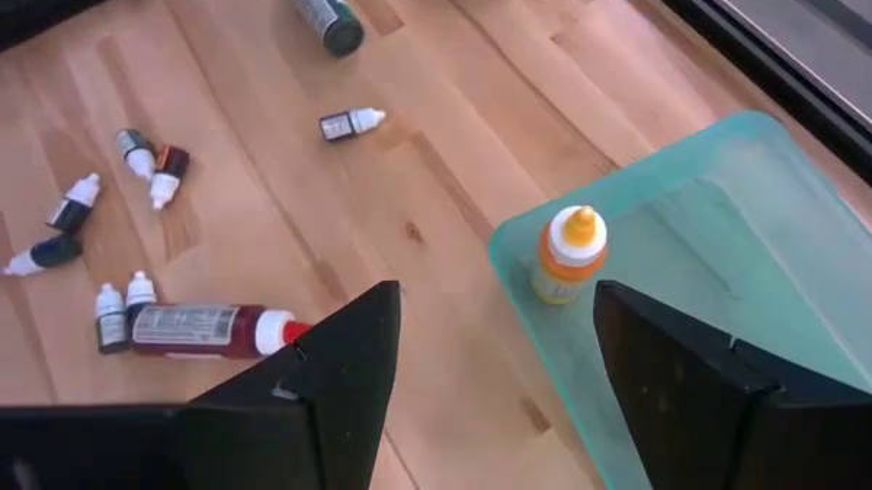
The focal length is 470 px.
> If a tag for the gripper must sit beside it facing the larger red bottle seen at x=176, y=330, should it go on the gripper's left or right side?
left
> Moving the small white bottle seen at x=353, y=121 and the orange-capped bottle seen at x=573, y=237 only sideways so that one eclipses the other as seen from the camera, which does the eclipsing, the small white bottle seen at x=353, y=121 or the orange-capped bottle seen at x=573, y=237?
the orange-capped bottle
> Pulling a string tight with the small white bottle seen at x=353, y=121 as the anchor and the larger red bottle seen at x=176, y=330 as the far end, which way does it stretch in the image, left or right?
left
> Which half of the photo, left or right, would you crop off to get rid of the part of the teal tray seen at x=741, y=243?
right
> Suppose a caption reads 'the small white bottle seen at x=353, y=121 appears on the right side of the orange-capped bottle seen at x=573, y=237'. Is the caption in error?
yes
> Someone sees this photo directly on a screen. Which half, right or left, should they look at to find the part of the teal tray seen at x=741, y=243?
right
